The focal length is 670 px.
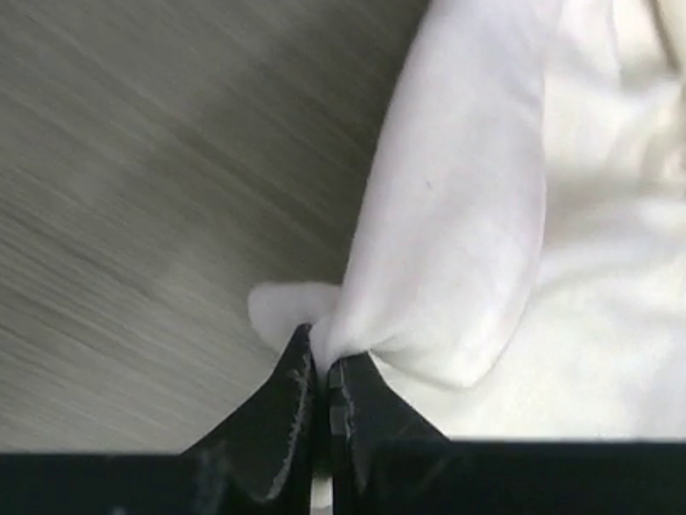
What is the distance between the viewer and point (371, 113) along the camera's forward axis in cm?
33.3

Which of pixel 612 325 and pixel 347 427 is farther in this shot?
pixel 612 325

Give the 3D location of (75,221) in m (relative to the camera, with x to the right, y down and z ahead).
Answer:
(-0.112, -0.015, 0.278)

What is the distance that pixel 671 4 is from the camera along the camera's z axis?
368mm

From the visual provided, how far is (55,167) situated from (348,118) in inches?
5.38

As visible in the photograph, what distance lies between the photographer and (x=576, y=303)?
37.7cm

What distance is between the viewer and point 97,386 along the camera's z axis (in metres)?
0.29

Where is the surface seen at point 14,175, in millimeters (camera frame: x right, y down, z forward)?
(-132, -33, 267)

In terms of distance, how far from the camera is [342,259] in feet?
1.09

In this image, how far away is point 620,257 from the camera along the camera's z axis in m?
0.38

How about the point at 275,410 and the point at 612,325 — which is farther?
the point at 612,325

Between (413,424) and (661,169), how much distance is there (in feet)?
1.19

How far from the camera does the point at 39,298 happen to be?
0.27 m

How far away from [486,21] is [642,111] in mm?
136

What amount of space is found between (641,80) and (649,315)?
0.14m

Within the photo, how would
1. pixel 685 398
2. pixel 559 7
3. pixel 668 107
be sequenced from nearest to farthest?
pixel 559 7
pixel 668 107
pixel 685 398

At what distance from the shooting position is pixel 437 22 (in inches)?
11.35

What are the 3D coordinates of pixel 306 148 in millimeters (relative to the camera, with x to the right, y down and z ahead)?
(-17, -52, 319)

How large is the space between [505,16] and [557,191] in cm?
10.5

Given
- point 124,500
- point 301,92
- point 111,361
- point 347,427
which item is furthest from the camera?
point 301,92

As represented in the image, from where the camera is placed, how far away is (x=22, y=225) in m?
0.27

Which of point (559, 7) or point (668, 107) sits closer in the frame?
point (559, 7)

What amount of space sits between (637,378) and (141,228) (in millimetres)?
308
